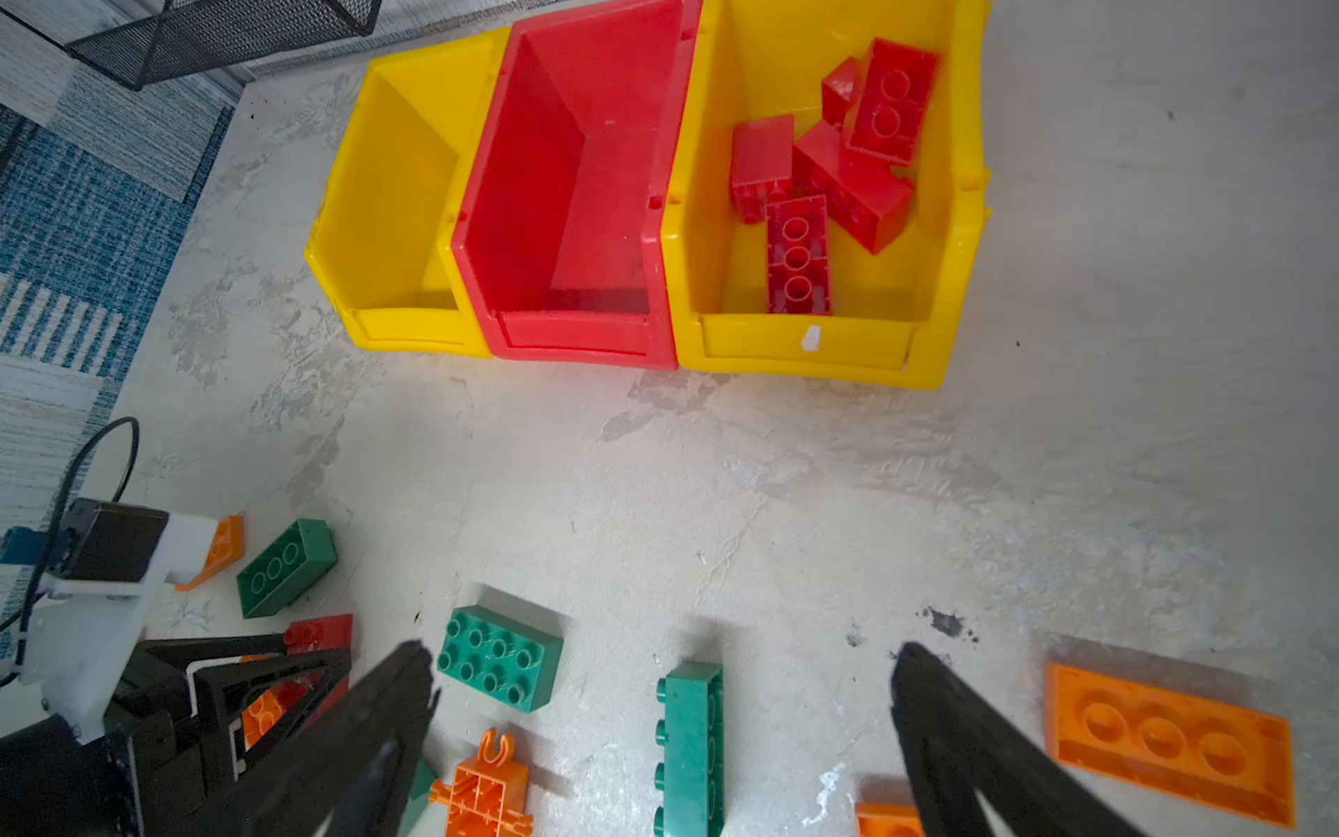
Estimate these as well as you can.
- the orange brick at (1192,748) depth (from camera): 6.4 in
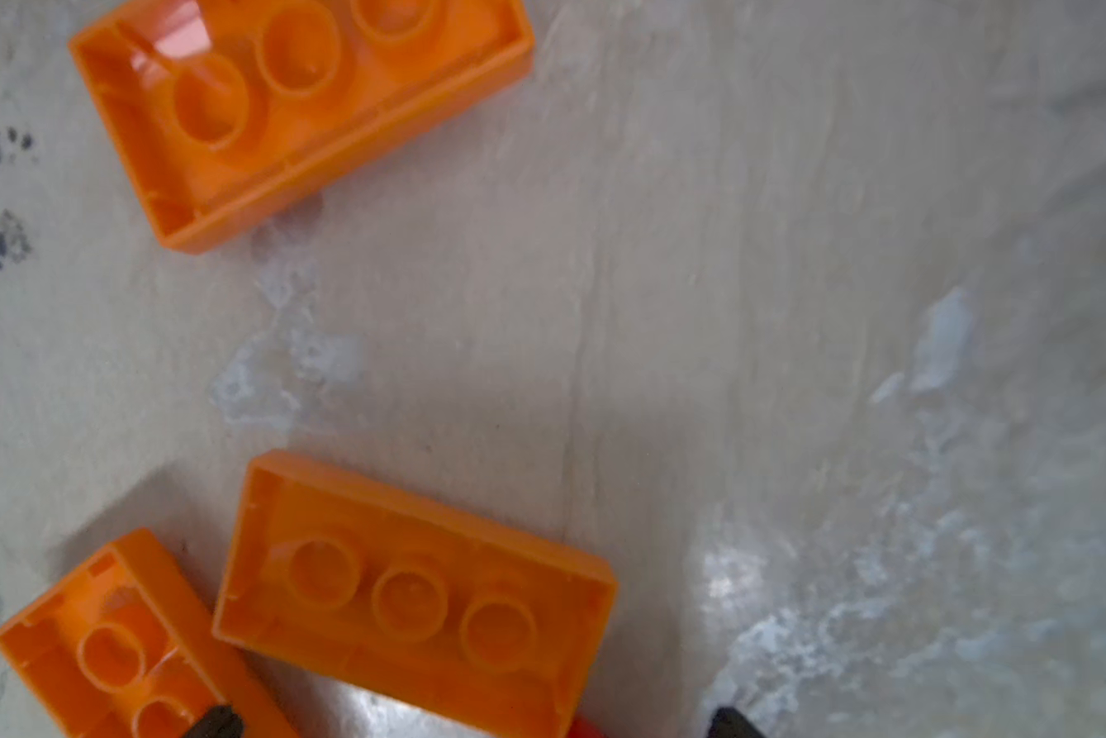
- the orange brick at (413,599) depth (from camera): 3.8 in
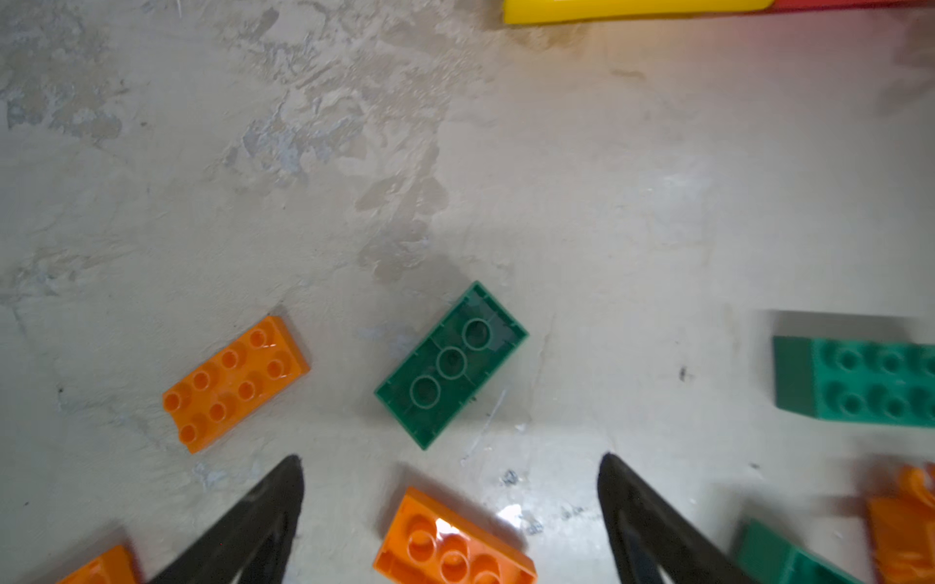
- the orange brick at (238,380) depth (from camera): 6.2 in
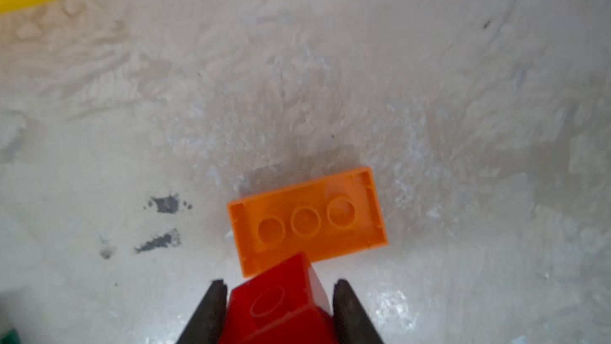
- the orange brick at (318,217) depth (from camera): 4.9 in
